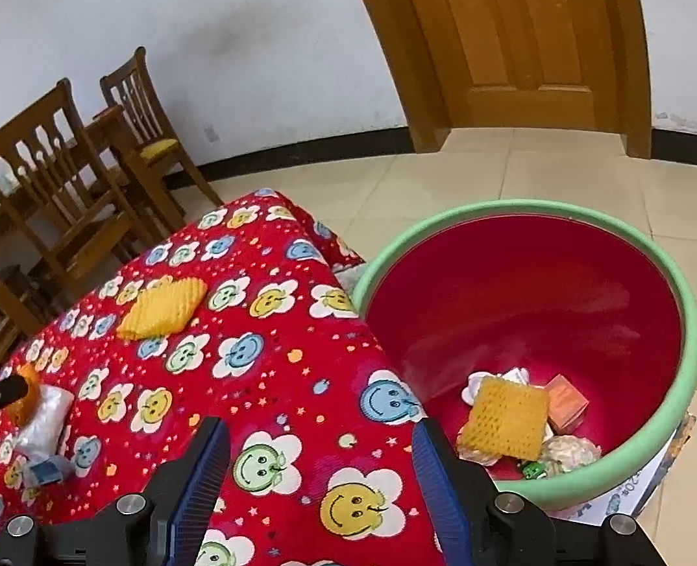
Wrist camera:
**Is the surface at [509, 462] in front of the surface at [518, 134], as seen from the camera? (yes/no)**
yes

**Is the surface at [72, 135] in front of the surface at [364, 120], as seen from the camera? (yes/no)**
yes

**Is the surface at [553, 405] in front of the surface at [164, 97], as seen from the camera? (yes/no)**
yes

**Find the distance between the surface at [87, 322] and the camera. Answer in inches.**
14.5

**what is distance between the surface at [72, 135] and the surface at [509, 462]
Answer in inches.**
57.7

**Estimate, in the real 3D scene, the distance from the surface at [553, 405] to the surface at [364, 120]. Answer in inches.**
60.3

